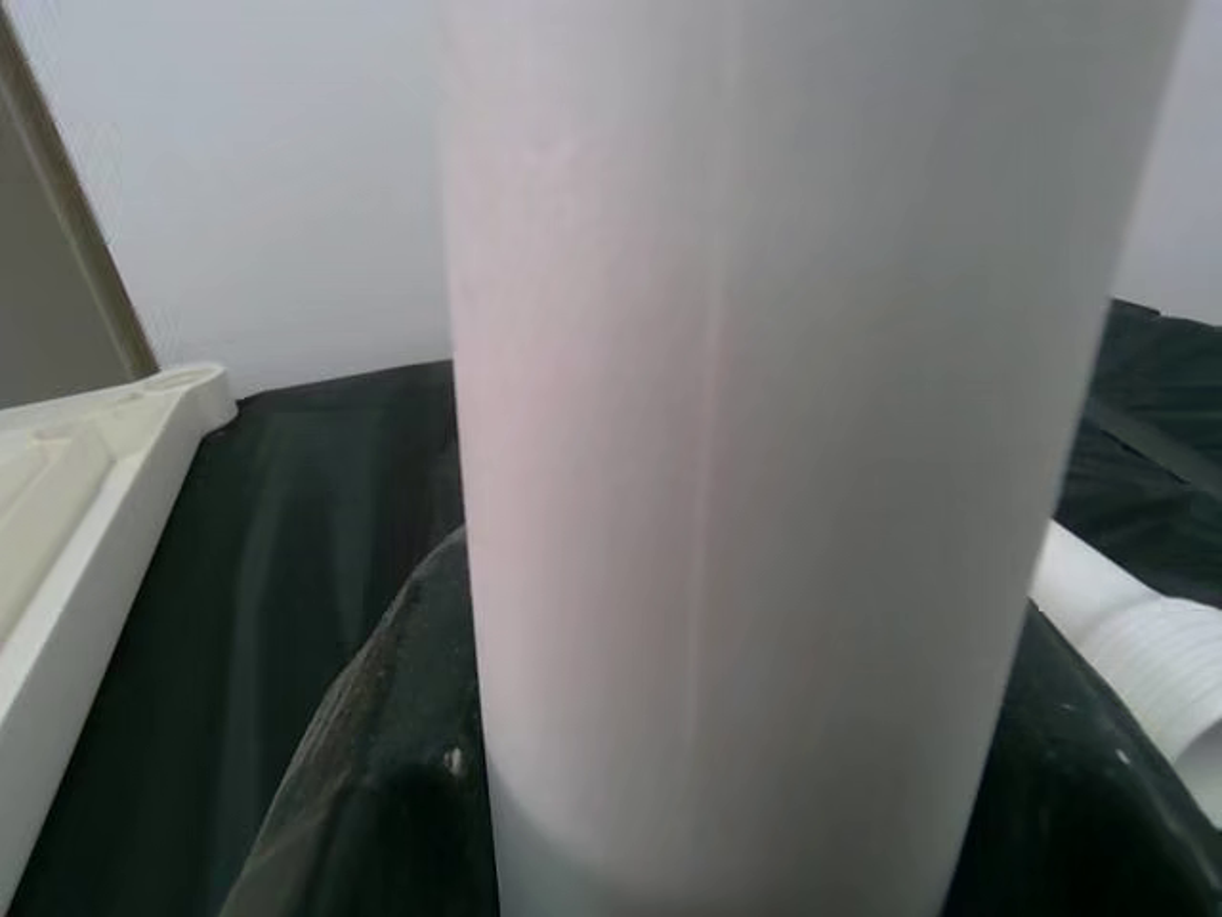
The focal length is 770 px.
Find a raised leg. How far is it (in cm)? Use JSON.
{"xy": [802, 423], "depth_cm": 5.0}
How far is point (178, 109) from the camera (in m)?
0.536
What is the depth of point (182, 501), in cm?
38.5
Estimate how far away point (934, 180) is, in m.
0.045
